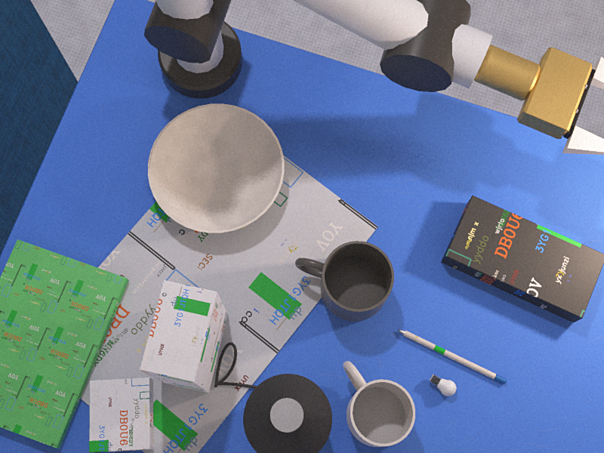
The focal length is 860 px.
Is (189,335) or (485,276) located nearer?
(189,335)

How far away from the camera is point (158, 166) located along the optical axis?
112.2 centimetres

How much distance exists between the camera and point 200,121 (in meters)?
1.144

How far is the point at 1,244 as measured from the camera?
5.203ft

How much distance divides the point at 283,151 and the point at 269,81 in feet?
0.346

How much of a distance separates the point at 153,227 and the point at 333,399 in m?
0.324

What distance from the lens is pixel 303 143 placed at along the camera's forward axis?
3.821ft

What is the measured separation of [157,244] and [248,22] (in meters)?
1.247

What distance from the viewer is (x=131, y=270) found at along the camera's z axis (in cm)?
111.5

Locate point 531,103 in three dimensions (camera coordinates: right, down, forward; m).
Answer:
(0.264, -0.141, 0.982)

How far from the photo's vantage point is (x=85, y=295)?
109.1cm

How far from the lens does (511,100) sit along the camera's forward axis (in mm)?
2186

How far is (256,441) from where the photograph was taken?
82.5 centimetres

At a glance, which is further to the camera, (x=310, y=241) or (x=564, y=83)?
(x=310, y=241)

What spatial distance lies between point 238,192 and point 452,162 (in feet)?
0.957

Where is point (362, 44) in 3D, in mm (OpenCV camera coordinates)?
(158, -472, 2224)

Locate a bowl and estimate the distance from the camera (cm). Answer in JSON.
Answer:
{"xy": [216, 168], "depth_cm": 114.8}

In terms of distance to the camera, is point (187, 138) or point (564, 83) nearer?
point (564, 83)
